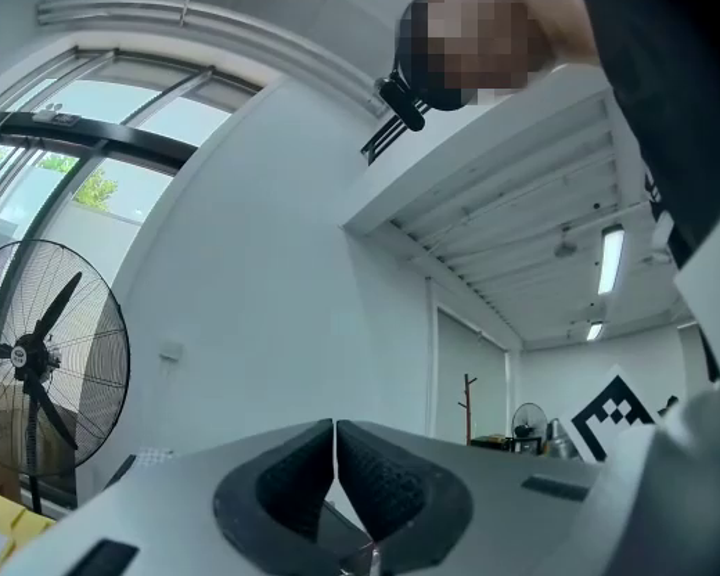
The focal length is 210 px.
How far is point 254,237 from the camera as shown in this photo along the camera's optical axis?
136.6cm

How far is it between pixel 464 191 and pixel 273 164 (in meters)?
1.760

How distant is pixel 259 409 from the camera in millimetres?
1029

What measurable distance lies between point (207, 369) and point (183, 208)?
1.071m

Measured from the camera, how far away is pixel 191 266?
40.68 inches

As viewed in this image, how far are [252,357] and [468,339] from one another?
3.318 m

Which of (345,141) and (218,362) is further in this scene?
(345,141)

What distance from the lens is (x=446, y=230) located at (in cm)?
230.3

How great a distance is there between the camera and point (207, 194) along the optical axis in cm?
122.2

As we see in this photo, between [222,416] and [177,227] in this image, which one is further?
[177,227]

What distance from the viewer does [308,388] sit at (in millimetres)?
1273

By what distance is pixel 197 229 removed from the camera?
111.6 cm

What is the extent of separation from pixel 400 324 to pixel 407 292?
16.04 inches

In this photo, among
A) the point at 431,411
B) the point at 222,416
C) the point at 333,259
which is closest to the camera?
the point at 222,416

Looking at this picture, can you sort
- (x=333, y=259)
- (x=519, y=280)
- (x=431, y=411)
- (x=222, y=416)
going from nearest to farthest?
(x=222, y=416)
(x=333, y=259)
(x=431, y=411)
(x=519, y=280)

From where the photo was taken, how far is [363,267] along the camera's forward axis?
1976 mm

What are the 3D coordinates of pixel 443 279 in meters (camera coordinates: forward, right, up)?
(2.873, 1.169, 0.139)

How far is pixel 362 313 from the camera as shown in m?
1.792

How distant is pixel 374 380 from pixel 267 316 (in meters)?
1.026

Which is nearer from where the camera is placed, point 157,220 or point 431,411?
point 157,220

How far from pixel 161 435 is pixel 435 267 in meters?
3.116

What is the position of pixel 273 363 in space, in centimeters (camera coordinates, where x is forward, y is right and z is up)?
(118.3, -54.2, -47.2)

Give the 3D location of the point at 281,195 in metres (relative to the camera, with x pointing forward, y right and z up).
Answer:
(1.631, -0.637, 0.791)
